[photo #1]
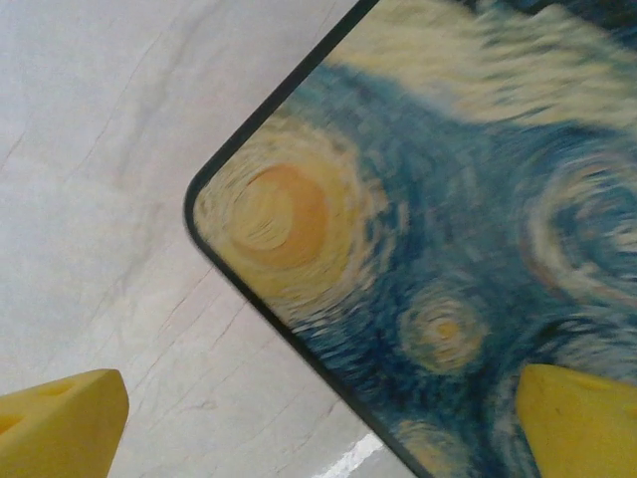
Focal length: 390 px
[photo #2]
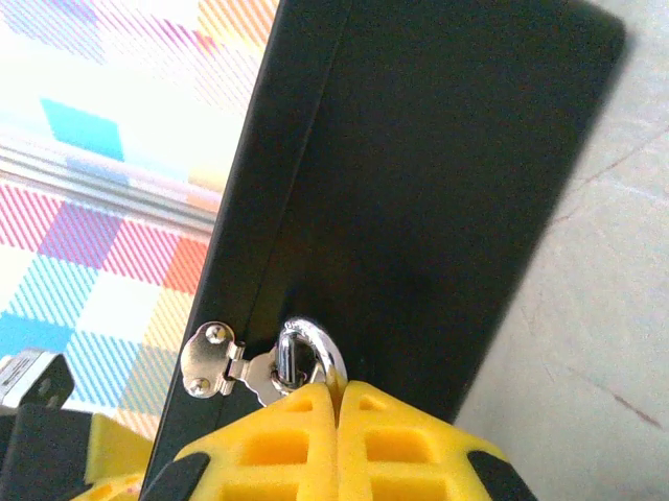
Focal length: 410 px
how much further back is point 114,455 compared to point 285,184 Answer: around 0.093 m
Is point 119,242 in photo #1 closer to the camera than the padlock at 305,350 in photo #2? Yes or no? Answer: no
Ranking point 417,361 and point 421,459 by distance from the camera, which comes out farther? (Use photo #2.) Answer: point 417,361
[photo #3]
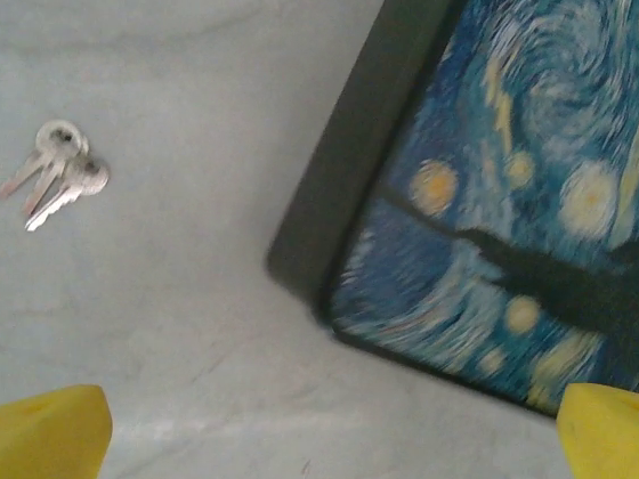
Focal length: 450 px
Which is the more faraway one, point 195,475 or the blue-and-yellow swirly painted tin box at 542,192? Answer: point 195,475
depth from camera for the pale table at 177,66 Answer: around 0.195 m
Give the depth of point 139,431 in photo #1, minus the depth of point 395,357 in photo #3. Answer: 0.057 m
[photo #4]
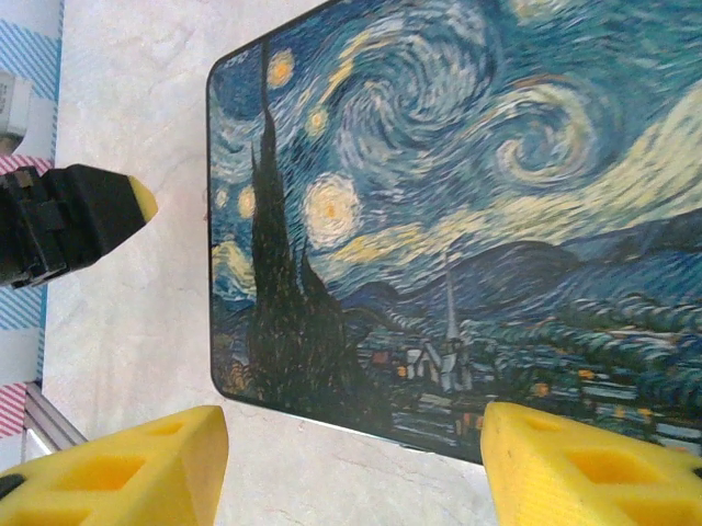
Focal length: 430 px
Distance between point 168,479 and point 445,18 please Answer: around 0.154 m
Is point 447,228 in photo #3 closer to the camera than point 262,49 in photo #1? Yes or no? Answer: yes
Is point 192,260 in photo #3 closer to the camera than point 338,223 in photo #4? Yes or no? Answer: no
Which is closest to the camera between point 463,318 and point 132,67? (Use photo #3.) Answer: point 463,318
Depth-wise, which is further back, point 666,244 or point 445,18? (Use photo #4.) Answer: point 445,18
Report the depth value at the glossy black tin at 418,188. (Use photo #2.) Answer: around 0.108 m
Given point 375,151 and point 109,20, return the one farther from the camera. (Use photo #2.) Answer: point 109,20
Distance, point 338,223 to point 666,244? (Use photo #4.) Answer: around 0.108 m
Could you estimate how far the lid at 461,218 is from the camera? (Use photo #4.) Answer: around 0.142 m
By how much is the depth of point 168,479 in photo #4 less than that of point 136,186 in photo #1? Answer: 0.127 m
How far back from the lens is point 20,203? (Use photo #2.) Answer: around 0.589 m
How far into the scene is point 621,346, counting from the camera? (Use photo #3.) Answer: around 0.188 m
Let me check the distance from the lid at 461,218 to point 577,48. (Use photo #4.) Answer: around 0.058 m
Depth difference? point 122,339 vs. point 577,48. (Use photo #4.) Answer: around 0.354 m
